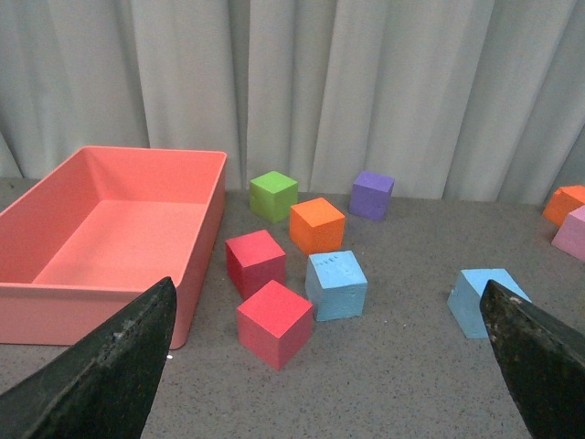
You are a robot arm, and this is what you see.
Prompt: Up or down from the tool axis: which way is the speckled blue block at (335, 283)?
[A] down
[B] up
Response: A

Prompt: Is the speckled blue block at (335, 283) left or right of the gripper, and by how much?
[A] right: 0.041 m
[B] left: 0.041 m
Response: A

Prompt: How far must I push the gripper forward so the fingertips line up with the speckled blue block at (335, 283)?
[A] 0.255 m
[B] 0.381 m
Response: A

